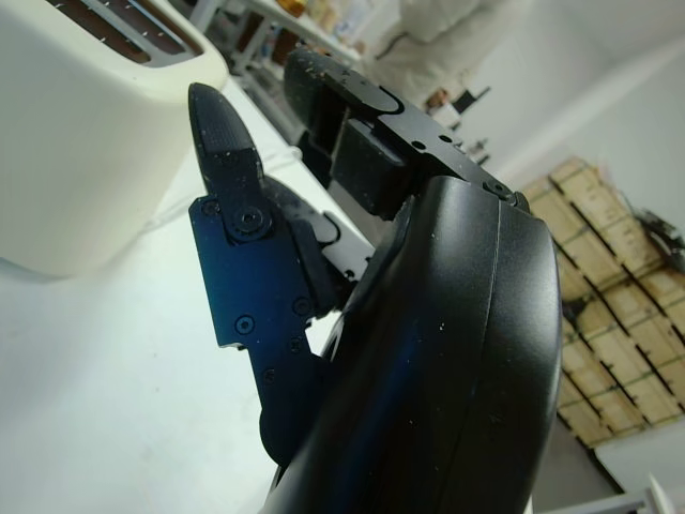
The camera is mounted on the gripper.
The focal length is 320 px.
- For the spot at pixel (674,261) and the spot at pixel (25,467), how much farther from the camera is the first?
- 2.02 m
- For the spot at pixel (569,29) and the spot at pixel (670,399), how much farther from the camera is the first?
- 0.40 m
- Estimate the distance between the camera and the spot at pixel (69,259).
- 0.21 m
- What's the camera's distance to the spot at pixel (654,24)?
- 2.43 m
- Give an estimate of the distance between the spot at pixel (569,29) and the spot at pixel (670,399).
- 3.17 m
